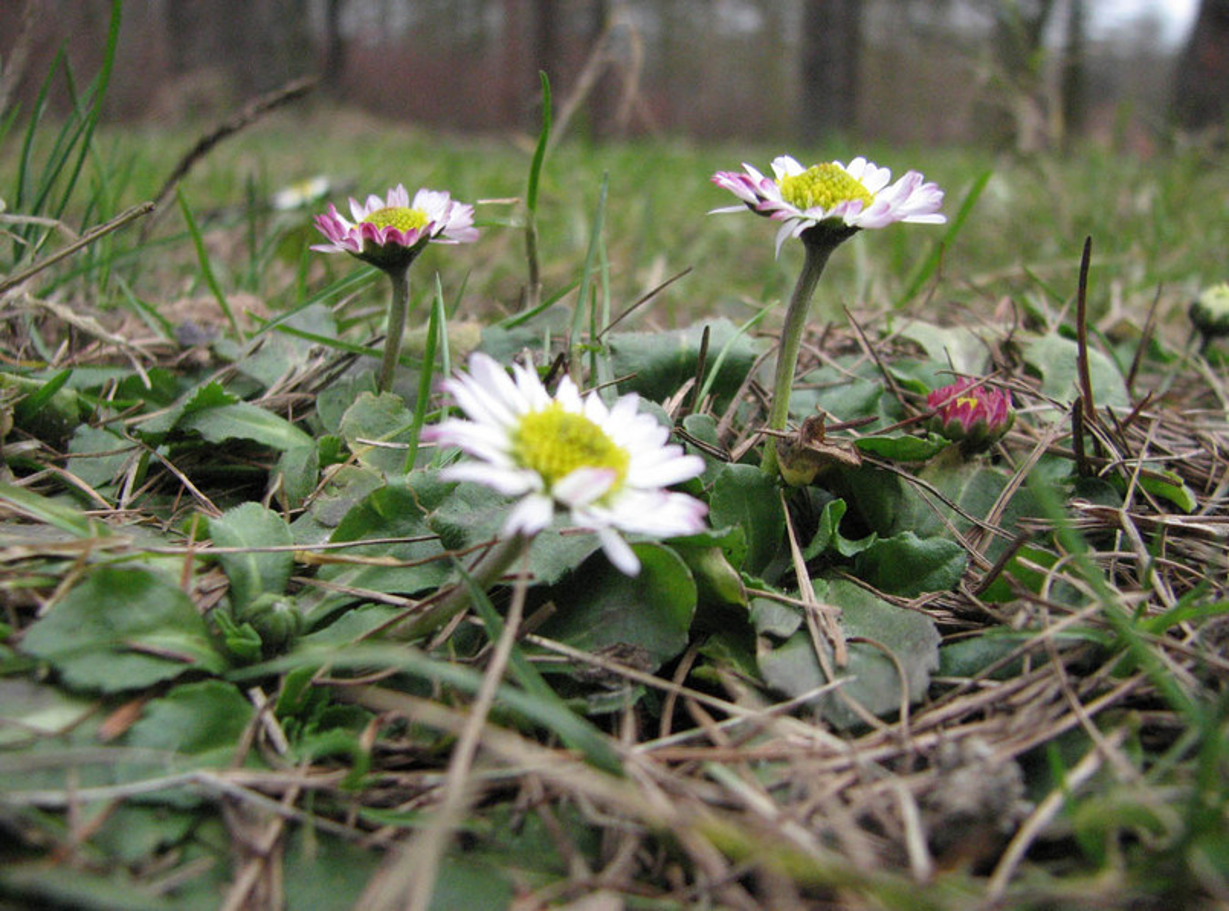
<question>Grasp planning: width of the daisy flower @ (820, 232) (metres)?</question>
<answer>0.023 metres</answer>
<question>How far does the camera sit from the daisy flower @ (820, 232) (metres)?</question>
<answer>0.118 metres</answer>
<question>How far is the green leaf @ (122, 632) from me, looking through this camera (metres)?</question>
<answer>0.102 metres</answer>
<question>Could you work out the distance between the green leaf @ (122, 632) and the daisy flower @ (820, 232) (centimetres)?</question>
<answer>7.6 centimetres</answer>
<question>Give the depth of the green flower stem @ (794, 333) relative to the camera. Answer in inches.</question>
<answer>4.9 inches</answer>
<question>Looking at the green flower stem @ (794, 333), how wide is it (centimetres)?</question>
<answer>0.2 centimetres</answer>
